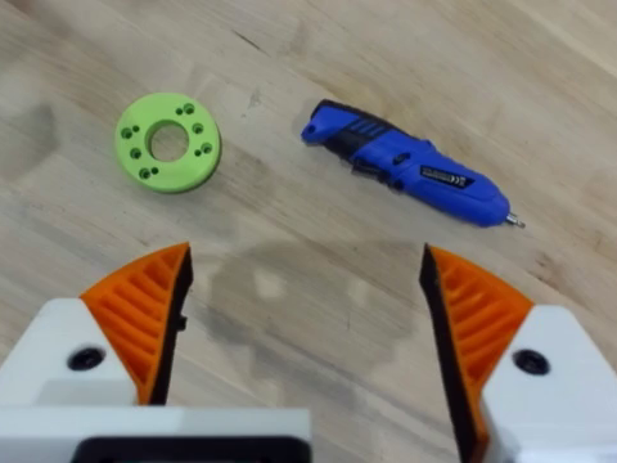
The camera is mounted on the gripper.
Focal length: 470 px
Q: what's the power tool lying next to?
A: It's on the wooden surface next to a ring-shaped disc.
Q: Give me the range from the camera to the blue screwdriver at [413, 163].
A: about 41.2 cm
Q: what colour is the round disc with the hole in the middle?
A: light green
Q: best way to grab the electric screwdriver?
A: grip across the middle of its body, clear of the bit
